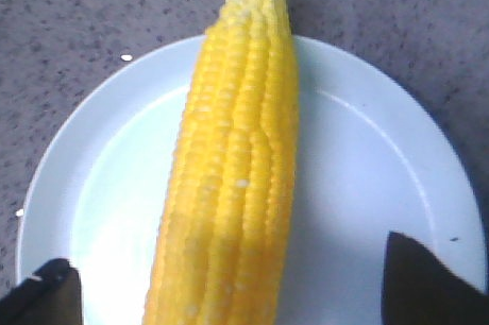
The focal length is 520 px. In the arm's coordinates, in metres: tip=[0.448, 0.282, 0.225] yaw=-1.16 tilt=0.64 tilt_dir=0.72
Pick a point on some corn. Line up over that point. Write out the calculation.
Corn: at (229, 227)
Going straight down, the gripper lands at: (282, 288)
Error right in the picture ≈ -0.015 m
Error up in the picture ≈ 0.020 m
Picture right, in the arm's axes = (cos(yaw), sin(yaw)) = (cos(-1.16), sin(-1.16)) = (0.399, -0.917)
Picture up, in the arm's axes = (-sin(yaw), cos(yaw)) = (0.917, 0.399)
Move = error right · picture right + error up · picture up = -0.015 · (0.399, -0.917) + 0.020 · (0.917, 0.399) = (0.012, 0.022) m
Target = tip + move = (0.448, 0.282) + (0.012, 0.022) = (0.460, 0.304) m
Length of the move = √(0.012² + 0.022²) = 0.025 m
Lined up already (within 0.02 m)? 0.025 ≥ 0.02, so no
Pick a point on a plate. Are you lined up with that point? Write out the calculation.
Plate: at (367, 184)
Going straight down, the gripper lands at: (282, 288)
Error right in the picture ≈ 0.031 m
Error up in the picture ≈ 0.040 m
Picture right, in the arm's axes = (cos(yaw), sin(yaw)) = (cos(-1.16), sin(-1.16)) = (0.399, -0.917)
Picture up, in the arm's axes = (-sin(yaw), cos(yaw)) = (0.917, 0.399)
Move = error right · picture right + error up · picture up = 0.031 · (0.399, -0.917) + 0.040 · (0.917, 0.399) = (0.049, -0.012) m
Target = tip + move = (0.448, 0.282) + (0.049, -0.012) = (0.497, 0.270) m
Length of the move = √(0.049² + (-0.012)²) = 0.050 m
Lined up (within 0.02 m)? 0.050 ≥ 0.02, so no
